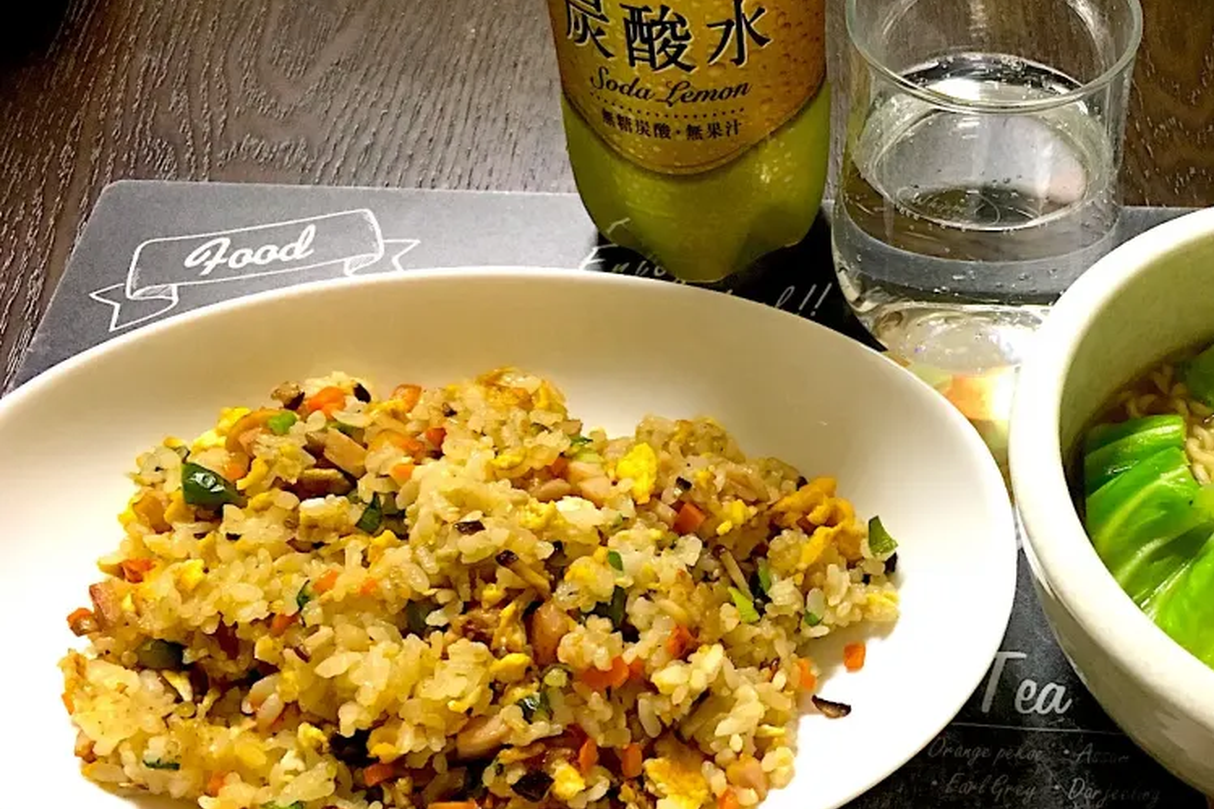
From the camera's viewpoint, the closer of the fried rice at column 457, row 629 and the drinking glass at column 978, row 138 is the fried rice.
